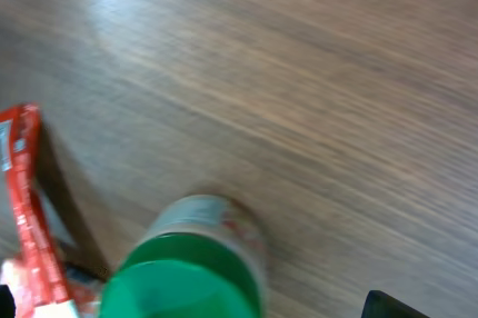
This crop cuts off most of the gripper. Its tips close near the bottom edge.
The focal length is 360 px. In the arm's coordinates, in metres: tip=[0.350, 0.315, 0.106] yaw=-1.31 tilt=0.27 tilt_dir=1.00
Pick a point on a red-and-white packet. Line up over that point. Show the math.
Red-and-white packet: pixel (51, 298)
Where the gripper would land: (212, 231)
Error right in the picture ≈ -0.096 m
Error up in the picture ≈ -0.060 m
Picture right, in the arm's axes = (cos(yaw), sin(yaw)) = (cos(-1.31), sin(-1.31)) = (0.258, -0.966)
Picture up, in the arm's axes = (-sin(yaw), cos(yaw)) = (0.966, 0.258)
Move = error right × picture right + error up × picture up = -0.096 × (0.258, -0.966) + (-0.060) × (0.966, 0.258) = (-0.083, 0.077) m
Target = tip + move = (0.350, 0.315) + (-0.083, 0.077) = (0.267, 0.392) m
Distance to move = √((-0.083)² + 0.077²) = 0.113 m
Lined up before the move (within 0.02 m)? 0.113 ≥ 0.02, so no
